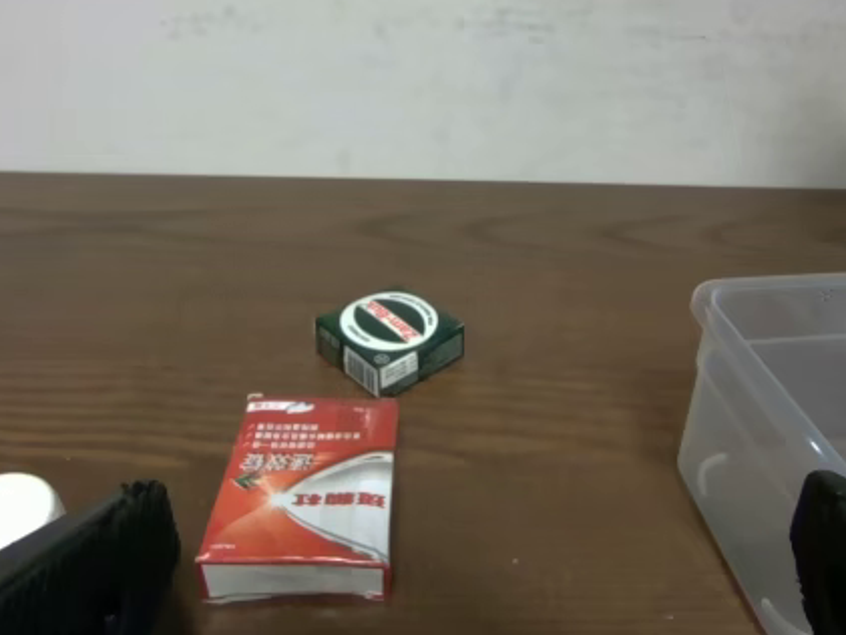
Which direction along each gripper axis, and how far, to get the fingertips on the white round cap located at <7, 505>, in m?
Left: 0.118m; down: 0.052m; forward: 0.052m
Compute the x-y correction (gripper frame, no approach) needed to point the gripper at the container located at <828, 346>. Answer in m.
Right: 0.174m; down: 0.096m
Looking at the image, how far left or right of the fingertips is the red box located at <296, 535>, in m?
Left: 0.066m
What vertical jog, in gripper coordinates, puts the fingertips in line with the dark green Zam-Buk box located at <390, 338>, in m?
Down: 0.117m
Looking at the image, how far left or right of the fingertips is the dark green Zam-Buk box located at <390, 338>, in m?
Left: 0.044m
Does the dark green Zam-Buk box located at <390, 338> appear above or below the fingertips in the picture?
Above
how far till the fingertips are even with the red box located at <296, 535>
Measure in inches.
Approx. 4.3in
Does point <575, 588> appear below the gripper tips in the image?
Yes
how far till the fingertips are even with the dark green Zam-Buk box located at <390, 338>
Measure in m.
Approx. 0.241m
